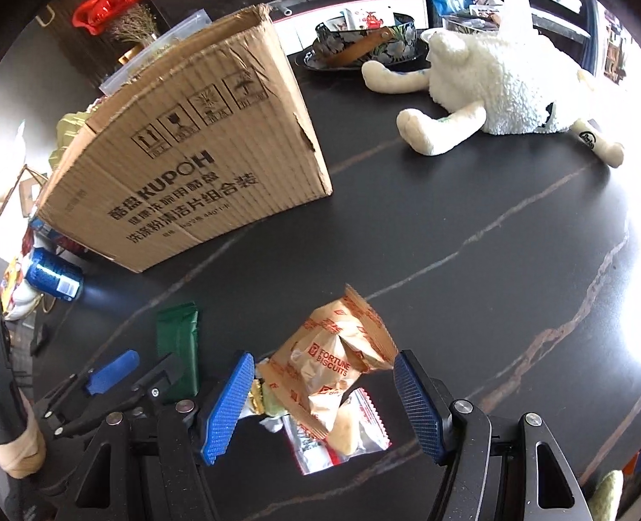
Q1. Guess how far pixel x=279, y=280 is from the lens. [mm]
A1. Around 200 mm.

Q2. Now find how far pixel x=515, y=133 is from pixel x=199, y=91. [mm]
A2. Around 289 mm.

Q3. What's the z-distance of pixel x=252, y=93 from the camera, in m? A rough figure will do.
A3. Around 0.12 m.

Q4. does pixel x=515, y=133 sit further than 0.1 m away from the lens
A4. Yes.

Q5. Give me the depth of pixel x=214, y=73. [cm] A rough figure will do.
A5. Around 10 cm.

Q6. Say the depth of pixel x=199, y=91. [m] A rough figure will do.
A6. Around 0.11 m.

